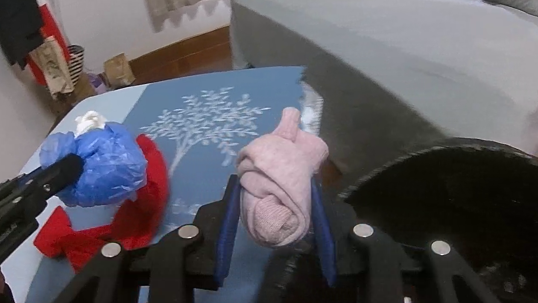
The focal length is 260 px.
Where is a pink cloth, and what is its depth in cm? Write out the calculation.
Location: (278, 165)
Endpoints: (237, 166), (310, 184)
Apparent size = √((310 − 237)² + (184 − 166)²) = 75 px
Real size ≈ 3.5 cm
Distance from the camera = focal length × real size ÷ apparent size = 260 × 3.5 ÷ 75 = 12.1 cm
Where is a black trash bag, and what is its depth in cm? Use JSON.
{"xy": [489, 210], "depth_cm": 20.5}
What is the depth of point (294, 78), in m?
0.438
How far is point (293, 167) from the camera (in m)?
0.118
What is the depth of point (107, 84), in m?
1.939
